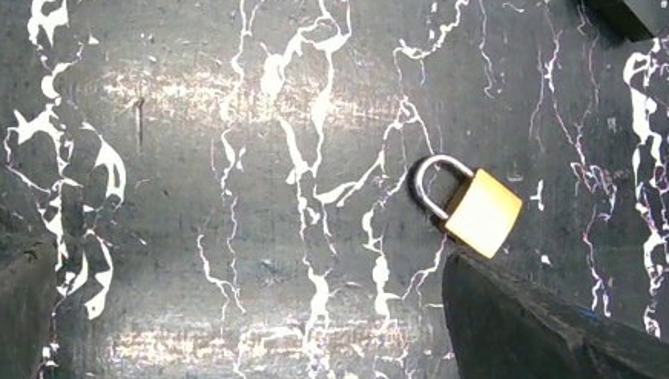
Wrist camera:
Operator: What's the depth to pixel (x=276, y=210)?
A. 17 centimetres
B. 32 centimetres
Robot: B. 32 centimetres
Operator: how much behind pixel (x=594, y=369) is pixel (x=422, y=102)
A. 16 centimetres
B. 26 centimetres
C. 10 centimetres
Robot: B. 26 centimetres
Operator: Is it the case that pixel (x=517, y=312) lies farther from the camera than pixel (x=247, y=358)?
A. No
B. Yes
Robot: A. No
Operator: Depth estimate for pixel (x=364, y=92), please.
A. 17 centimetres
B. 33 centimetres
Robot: B. 33 centimetres
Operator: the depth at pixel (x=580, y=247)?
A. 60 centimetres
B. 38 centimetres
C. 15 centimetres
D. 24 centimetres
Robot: B. 38 centimetres
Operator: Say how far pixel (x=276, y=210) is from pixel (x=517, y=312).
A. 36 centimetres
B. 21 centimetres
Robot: B. 21 centimetres
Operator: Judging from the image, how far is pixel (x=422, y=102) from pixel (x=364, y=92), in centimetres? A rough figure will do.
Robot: 3 centimetres
